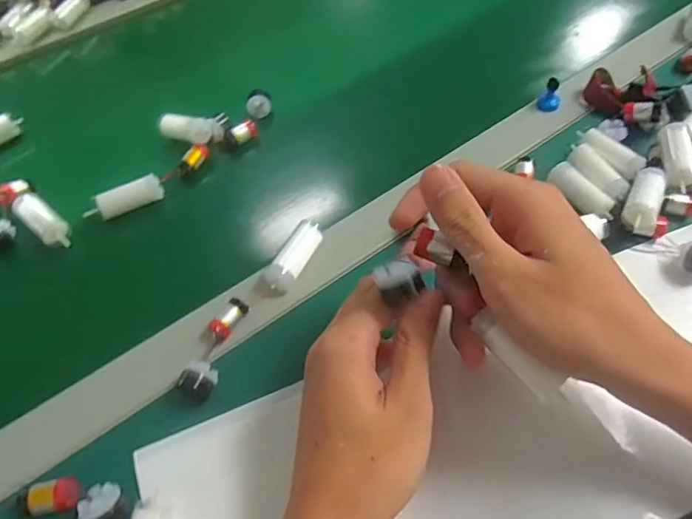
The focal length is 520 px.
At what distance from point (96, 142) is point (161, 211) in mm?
356

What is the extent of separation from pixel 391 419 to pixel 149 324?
11.83 inches

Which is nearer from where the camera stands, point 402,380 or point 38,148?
point 402,380

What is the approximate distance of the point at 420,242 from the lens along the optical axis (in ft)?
0.833

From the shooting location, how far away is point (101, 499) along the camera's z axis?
0.882ft

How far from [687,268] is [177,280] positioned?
0.392 m

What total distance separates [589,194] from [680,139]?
82 millimetres

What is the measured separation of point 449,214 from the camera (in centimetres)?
23.4

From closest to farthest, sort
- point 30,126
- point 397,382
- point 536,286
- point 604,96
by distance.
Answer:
point 536,286 < point 397,382 < point 604,96 < point 30,126

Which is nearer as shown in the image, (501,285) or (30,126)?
(501,285)

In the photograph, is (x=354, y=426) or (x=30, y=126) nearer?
(x=354, y=426)

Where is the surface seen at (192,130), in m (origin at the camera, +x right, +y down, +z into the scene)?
(-0.130, -0.109, 0.441)

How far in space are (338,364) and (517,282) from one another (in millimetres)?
87

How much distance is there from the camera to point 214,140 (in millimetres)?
455

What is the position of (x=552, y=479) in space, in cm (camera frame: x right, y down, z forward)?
(10.2, 10.8, 25.7)

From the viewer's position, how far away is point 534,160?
1.324ft

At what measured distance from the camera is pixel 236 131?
0.451m

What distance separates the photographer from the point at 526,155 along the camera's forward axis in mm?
408

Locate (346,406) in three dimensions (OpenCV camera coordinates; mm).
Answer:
(0, 65, 231)

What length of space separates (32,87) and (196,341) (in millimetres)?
483

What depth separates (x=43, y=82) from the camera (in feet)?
2.091

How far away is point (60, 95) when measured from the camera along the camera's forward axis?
0.662 metres

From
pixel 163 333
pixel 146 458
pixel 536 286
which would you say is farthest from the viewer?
pixel 163 333
